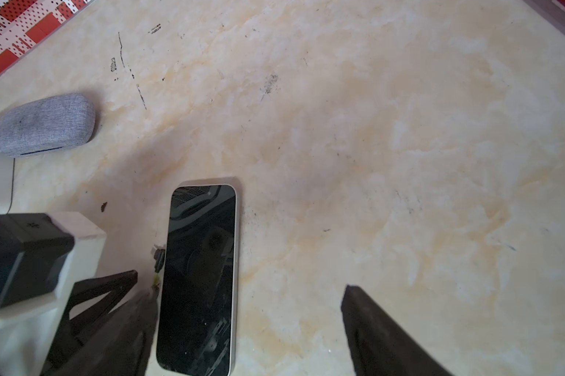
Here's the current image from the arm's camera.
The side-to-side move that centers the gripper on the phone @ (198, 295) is 4 cm to the left.
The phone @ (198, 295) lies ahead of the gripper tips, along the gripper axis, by 8 cm.
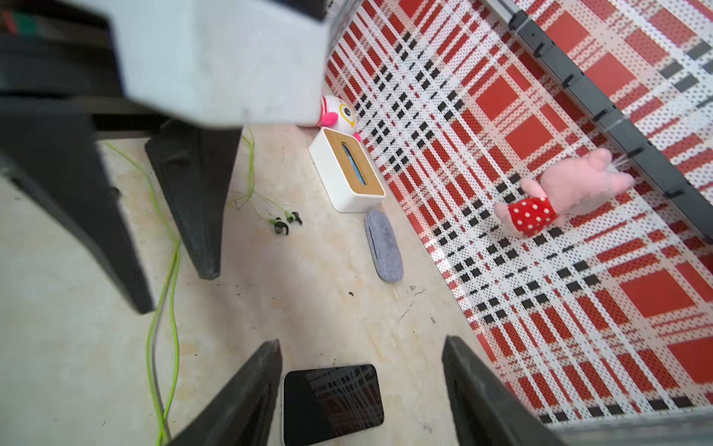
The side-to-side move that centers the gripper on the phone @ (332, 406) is 3 cm to the left.
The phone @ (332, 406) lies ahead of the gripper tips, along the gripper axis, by 12 cm.
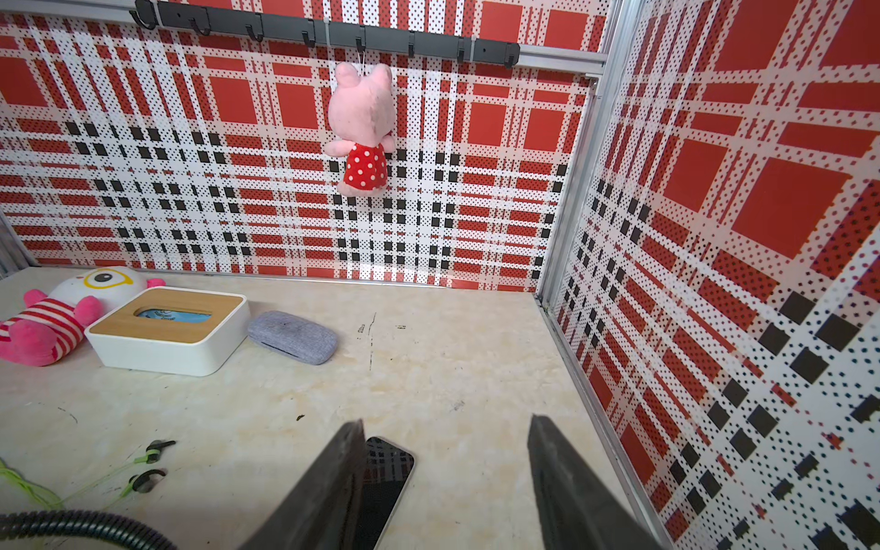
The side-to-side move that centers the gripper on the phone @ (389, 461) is 7 cm to the left.
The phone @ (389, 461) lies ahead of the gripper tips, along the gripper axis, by 18 cm.
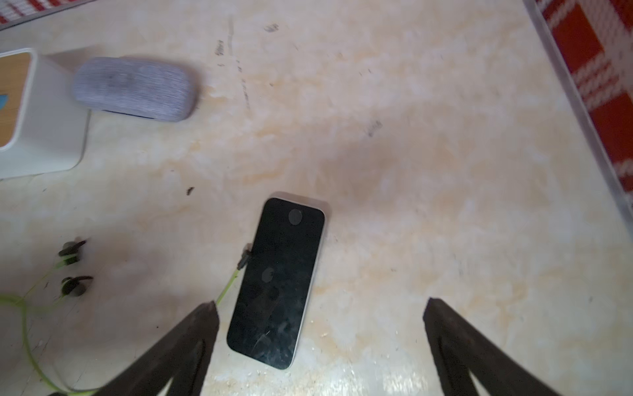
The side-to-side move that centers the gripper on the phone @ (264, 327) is 6 cm to the left.
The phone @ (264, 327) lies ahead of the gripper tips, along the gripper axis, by 8 cm.
